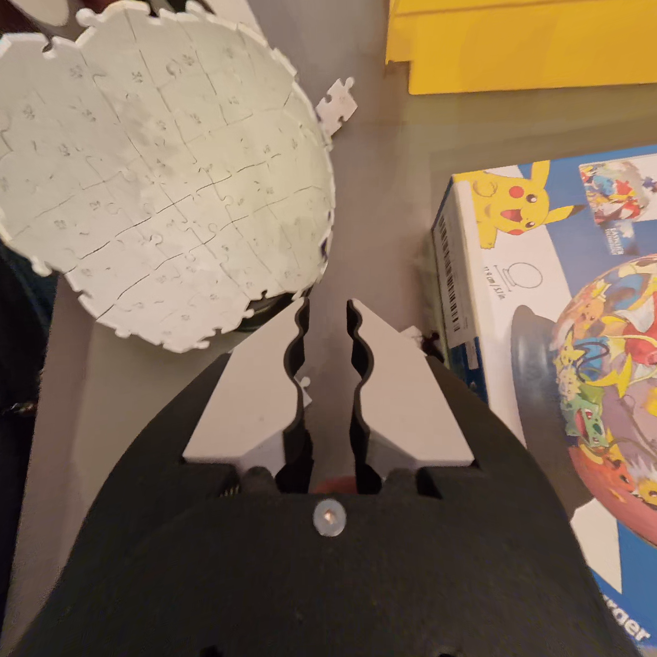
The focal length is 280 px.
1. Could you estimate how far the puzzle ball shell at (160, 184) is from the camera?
Approx. 150 mm.
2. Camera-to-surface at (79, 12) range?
Approx. 93 mm.
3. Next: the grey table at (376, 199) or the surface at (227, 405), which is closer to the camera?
The surface at (227, 405).
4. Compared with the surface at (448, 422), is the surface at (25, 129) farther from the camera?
Yes.
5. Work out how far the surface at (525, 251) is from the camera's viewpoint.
Approx. 124 mm.
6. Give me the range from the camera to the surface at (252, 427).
Approx. 70 mm.
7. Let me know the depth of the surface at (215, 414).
Approx. 73 mm.
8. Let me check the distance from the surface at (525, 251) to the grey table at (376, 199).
Approx. 103 mm.
